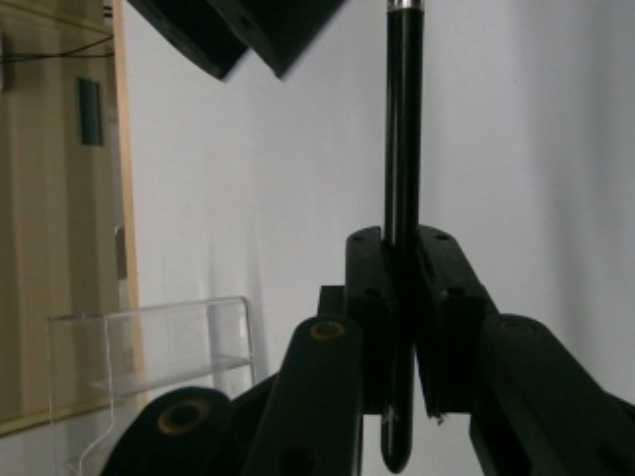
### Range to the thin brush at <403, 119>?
79 mm.

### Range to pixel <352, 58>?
213 mm.

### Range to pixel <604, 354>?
130 mm.

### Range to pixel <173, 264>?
377 mm.

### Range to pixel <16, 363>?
1229 mm.

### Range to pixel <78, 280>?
1365 mm.

